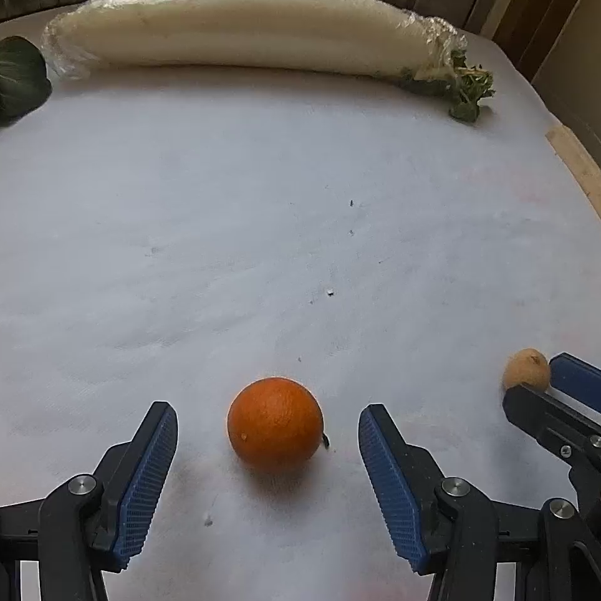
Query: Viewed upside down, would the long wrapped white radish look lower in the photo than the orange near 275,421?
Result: yes
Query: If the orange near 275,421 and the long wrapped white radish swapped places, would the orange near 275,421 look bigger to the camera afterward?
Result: no
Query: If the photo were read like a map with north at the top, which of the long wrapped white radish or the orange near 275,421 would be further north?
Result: the long wrapped white radish
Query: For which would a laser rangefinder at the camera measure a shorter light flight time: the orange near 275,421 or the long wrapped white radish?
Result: the orange
